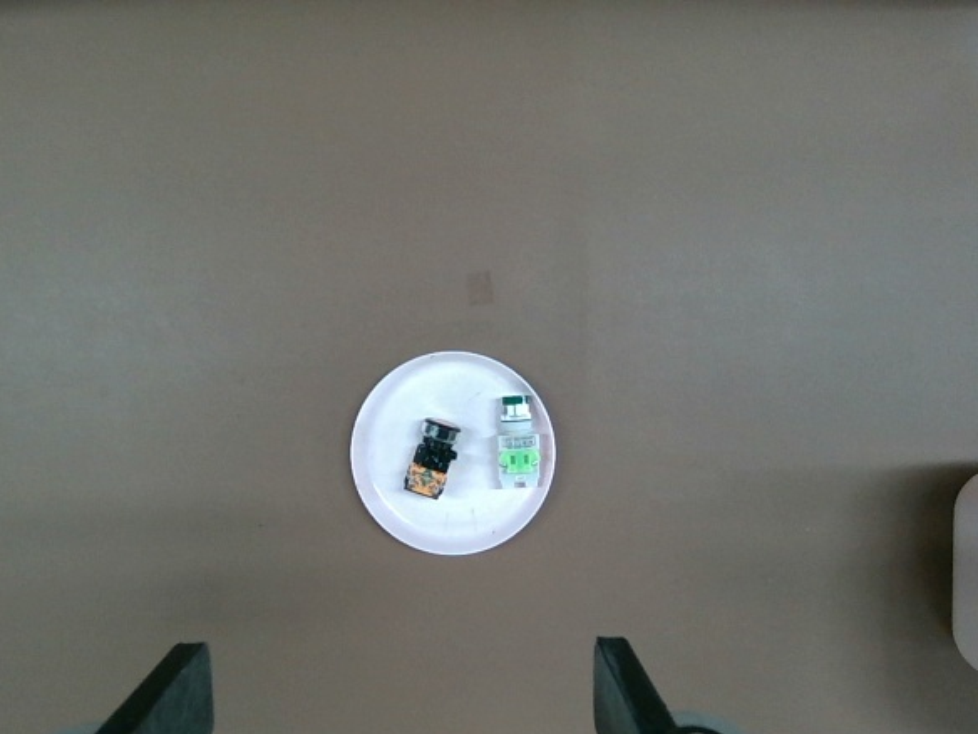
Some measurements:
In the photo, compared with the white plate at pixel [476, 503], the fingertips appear lower.
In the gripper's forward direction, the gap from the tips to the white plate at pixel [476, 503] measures 43 centimeters.
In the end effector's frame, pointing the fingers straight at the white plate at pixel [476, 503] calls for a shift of 4 centimeters right and 6 centimeters down.
